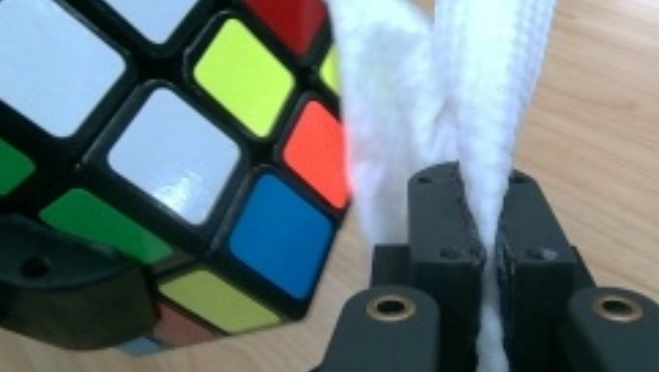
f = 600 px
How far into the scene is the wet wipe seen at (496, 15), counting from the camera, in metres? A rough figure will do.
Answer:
0.12 metres
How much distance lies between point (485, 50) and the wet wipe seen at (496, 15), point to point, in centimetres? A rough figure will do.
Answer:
1 centimetre
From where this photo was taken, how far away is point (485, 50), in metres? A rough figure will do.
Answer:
0.12 metres
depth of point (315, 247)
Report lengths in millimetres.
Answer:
82 millimetres
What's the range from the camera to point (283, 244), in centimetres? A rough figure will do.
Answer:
8 centimetres
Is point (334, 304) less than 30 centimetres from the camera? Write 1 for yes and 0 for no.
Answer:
1
